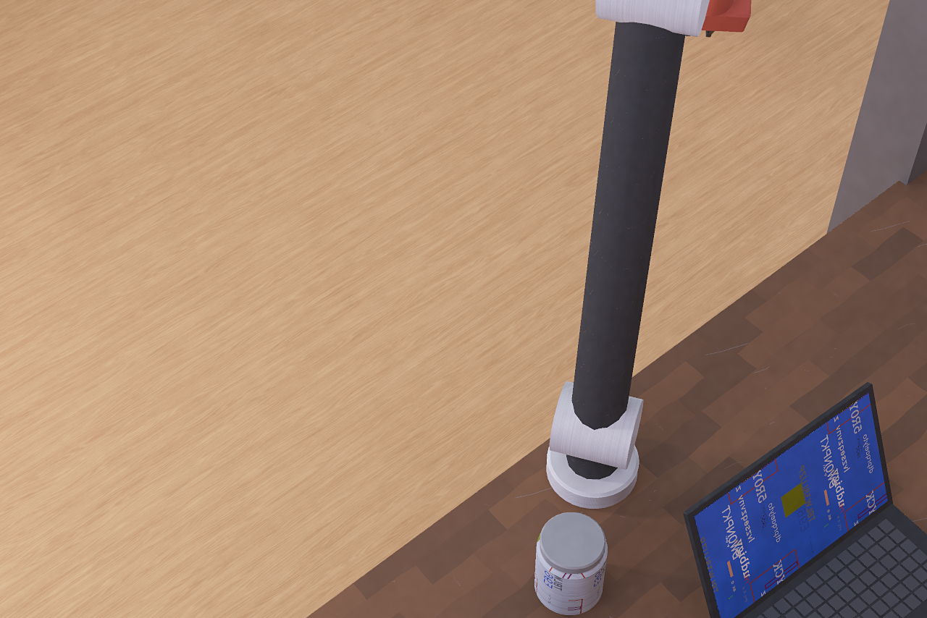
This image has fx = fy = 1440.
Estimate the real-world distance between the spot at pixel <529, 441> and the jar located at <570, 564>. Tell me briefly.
It's about 1.13 metres.
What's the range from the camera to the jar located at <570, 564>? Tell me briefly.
The camera is 1.72 metres from the jar located at <570, 564>.
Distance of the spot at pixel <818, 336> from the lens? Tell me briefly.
Estimated at 2.09 metres.
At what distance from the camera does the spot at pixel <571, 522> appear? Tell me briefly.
Somewhere near 1.76 metres.
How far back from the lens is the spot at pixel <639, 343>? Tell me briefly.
About 3.01 metres.
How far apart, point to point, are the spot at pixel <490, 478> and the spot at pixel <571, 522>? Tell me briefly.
Just about 1.04 metres.
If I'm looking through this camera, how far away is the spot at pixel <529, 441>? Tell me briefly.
Estimated at 2.85 metres.
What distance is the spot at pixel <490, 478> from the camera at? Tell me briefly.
2.80 metres or so.
